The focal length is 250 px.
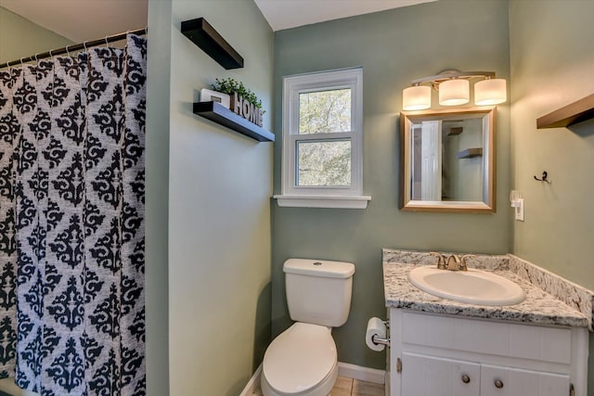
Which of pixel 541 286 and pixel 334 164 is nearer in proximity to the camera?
pixel 541 286

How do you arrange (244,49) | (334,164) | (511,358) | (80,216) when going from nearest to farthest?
(511,358) → (80,216) → (244,49) → (334,164)

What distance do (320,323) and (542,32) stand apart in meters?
1.97

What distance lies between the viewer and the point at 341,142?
182 centimetres

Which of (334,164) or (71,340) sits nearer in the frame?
(71,340)

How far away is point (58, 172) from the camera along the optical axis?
3.87 ft

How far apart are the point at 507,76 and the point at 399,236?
1.17 m

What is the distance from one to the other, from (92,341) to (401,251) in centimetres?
170

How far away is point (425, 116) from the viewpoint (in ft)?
5.21

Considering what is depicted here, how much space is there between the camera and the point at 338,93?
6.01ft

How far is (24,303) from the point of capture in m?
1.24

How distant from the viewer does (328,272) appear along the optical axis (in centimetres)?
157

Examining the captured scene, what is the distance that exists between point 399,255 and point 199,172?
1.32 m

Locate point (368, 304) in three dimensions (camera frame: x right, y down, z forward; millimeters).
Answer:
(503, 747, 1720)

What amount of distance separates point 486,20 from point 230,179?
6.06 ft

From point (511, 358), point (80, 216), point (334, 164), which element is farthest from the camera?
point (334, 164)

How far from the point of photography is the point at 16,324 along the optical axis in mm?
1330

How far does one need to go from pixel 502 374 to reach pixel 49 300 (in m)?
2.02

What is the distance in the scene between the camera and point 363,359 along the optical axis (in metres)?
1.73

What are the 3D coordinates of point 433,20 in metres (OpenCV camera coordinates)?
(0.90, -1.16, 1.61)

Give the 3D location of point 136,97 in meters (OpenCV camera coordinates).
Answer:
(-0.69, -0.43, 1.05)

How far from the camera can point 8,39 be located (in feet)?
5.16

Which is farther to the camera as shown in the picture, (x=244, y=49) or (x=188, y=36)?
(x=244, y=49)
